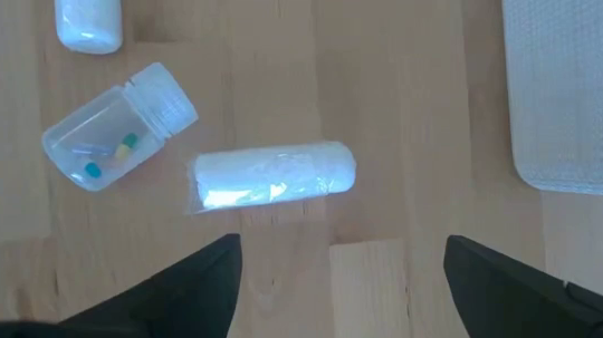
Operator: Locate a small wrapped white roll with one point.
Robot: (274, 176)
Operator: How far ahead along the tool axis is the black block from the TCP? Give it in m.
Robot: Not in frame
